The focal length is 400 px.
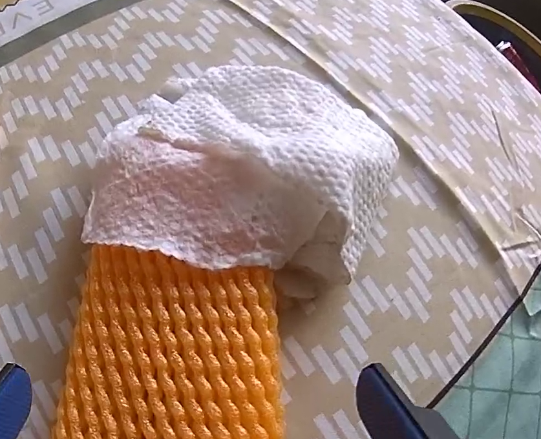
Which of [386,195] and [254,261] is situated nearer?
[254,261]

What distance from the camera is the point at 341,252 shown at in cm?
14.1

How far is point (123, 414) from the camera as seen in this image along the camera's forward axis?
0.102 metres

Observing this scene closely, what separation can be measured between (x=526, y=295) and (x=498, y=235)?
0.034m

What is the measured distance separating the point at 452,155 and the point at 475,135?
32 mm

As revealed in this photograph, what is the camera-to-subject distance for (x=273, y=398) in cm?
11.5

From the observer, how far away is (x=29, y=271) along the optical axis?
138mm

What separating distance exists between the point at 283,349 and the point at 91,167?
11.3cm

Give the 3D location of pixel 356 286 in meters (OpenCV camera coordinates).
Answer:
(0.036, 0.027, 0.160)

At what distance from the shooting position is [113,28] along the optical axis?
206 mm

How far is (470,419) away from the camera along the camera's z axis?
0.143 m

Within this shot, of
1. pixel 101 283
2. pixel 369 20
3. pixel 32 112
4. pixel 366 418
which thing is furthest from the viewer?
pixel 369 20

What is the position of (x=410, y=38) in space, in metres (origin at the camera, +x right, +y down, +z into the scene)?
(0.102, -0.126, 0.247)

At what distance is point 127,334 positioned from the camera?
116 millimetres

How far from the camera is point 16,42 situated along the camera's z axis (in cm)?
19.3

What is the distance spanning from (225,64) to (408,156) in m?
0.107

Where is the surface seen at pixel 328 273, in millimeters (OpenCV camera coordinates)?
(22, 20, 146)

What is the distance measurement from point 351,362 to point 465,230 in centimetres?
9.1

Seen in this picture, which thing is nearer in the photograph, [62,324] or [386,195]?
[62,324]

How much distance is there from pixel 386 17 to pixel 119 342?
26.9 cm

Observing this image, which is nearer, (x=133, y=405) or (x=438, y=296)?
(x=133, y=405)

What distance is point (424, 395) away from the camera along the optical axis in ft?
0.475

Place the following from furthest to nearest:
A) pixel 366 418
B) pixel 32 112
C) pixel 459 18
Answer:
pixel 459 18
pixel 32 112
pixel 366 418
